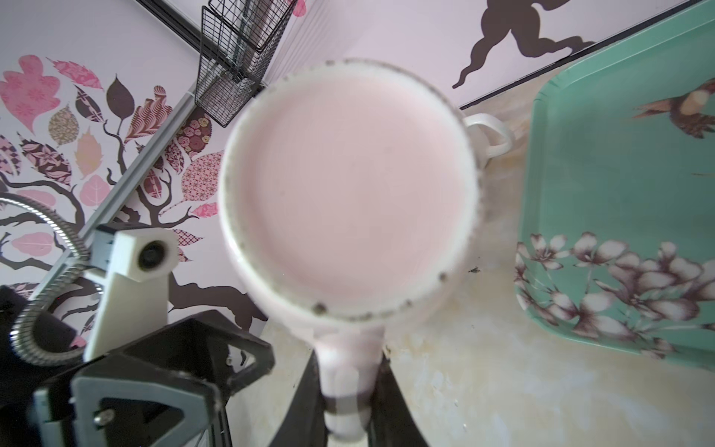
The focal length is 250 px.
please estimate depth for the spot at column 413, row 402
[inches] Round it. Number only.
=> 11
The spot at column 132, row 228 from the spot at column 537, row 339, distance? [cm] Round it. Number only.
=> 33
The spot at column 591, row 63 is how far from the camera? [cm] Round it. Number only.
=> 29
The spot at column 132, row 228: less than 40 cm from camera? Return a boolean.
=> True
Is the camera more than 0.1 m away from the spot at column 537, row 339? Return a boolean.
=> True
